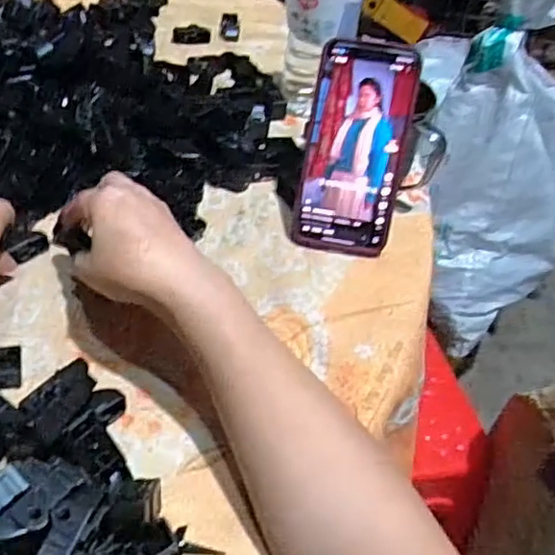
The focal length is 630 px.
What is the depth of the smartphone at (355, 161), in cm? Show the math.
Opposite edges: (372, 42), (338, 252)
Physical size across the view ≈ 16.7 cm
Apparent size = √((372 - 338)² + (252 - 42)²) = 213 px
Depth = focal length · physical size / apparent size = 630 · 16.7 / 213 = 49.4 cm
